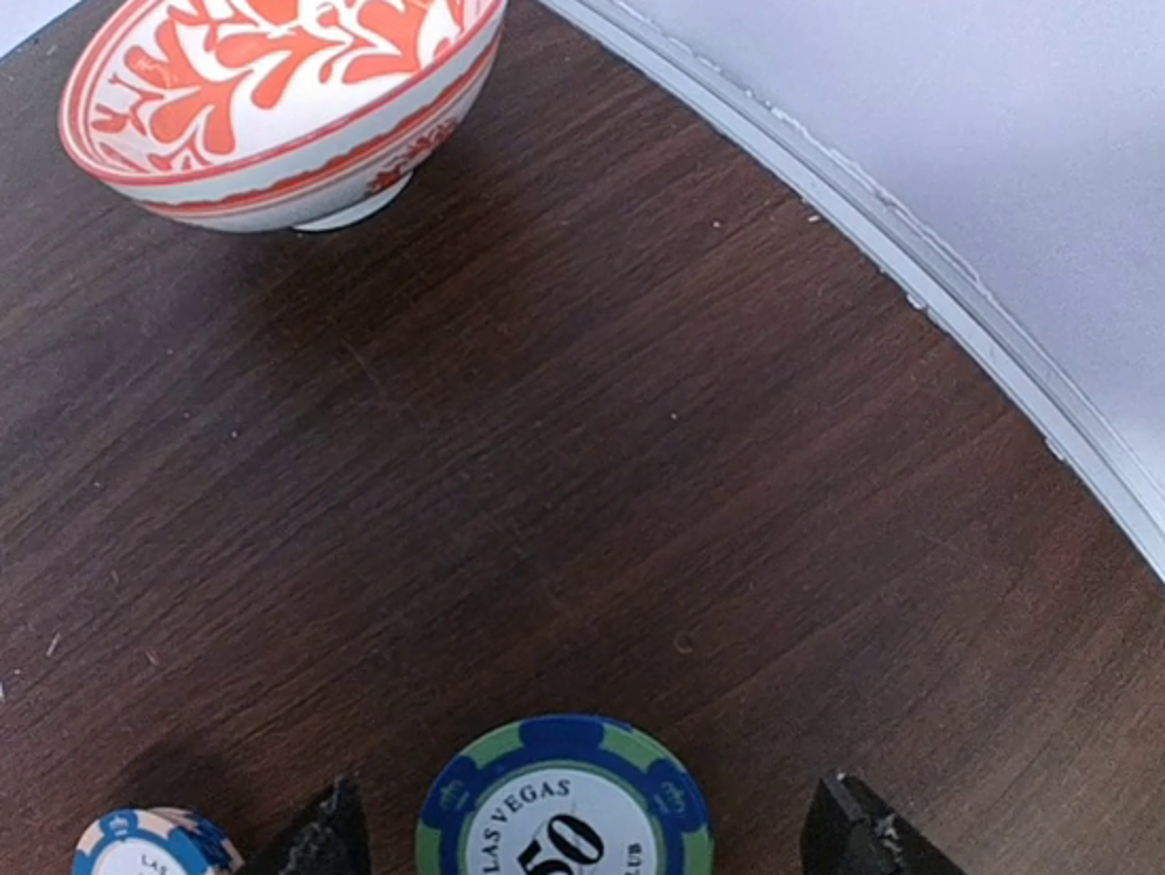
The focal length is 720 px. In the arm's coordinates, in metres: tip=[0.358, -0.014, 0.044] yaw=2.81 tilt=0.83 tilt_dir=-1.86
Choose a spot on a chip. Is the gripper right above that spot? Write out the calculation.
Chip: at (562, 837)
Spot straight below the gripper: (592, 825)
Gap right in the picture ~ -0.003 m
Gap up in the picture ~ -0.001 m
Picture right, in the arm's axes = (cos(yaw), sin(yaw)) = (cos(2.81), sin(2.81)) = (-0.946, 0.326)
Picture up, in the arm's axes = (-sin(yaw), cos(yaw)) = (-0.326, -0.946)
Move = gap right * picture right + gap up * picture up = -0.003 * (-0.946, 0.326) + (-0.001) * (-0.326, -0.946) = (0.003, 0.000) m
Target = tip + move = (0.358, -0.014) + (0.003, 0.000) = (0.361, -0.014) m
Distance to move = sqrt(0.003**2 + 0.000**2) = 0.003 m
Lined up (within 0.02 m)? 0.003 < 0.02, so yes
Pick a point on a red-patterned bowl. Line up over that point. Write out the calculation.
Red-patterned bowl: at (270, 90)
Spot straight below the gripper: (592, 825)
Gap right in the picture ~ -0.092 m
Gap up in the picture ~ 0.181 m
Picture right, in the arm's axes = (cos(yaw), sin(yaw)) = (cos(2.81), sin(2.81)) = (-0.946, 0.326)
Picture up, in the arm's axes = (-sin(yaw), cos(yaw)) = (-0.326, -0.946)
Move = gap right * picture right + gap up * picture up = -0.092 * (-0.946, 0.326) + 0.181 * (-0.326, -0.946) = (0.028, -0.201) m
Target = tip + move = (0.358, -0.014) + (0.028, -0.201) = (0.386, -0.215) m
Distance to move = sqrt(0.028**2 + (-0.201)**2) = 0.203 m
Lined up already (within 0.02 m)? 0.203 >= 0.02, so no
